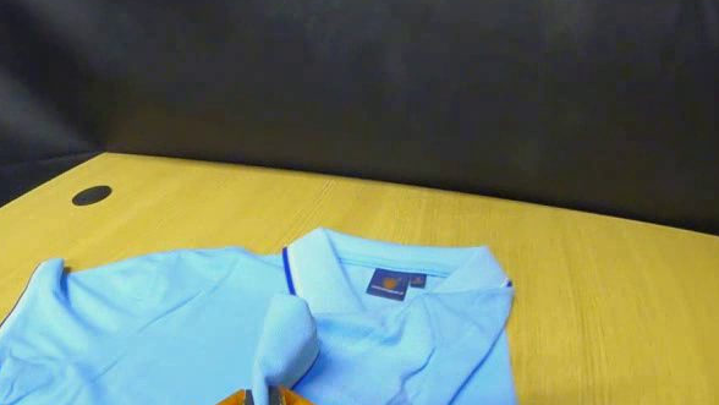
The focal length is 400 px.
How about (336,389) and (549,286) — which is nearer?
(336,389)

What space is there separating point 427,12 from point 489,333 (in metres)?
0.303

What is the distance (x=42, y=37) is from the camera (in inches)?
14.36

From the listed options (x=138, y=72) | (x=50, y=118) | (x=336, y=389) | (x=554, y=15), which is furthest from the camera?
(x=50, y=118)

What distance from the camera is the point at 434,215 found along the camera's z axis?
0.382 m

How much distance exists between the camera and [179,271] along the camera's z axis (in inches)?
11.00

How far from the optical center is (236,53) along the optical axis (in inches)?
14.62

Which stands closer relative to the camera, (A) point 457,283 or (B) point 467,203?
(A) point 457,283

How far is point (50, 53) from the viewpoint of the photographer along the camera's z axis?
14.97 inches

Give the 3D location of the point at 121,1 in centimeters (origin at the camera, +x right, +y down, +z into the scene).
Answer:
(-25.6, -27.6, 33.6)

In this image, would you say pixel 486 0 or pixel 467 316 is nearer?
pixel 467 316

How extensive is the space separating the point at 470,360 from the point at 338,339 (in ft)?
0.269

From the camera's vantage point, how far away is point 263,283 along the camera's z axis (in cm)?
27.3

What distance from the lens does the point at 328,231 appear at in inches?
12.97

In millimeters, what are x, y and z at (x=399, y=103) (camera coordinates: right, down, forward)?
(43, -112, 381)

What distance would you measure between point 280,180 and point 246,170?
0.053 m

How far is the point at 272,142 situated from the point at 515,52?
28.8cm

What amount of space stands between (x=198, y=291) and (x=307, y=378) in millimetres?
118

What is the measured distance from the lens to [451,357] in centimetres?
20.7

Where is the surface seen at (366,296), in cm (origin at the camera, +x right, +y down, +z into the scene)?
(0.6, 7.3, 26.4)

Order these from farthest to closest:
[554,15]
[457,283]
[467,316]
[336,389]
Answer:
[554,15], [457,283], [467,316], [336,389]

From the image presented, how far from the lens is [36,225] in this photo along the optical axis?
332 millimetres

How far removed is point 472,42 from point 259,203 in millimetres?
283
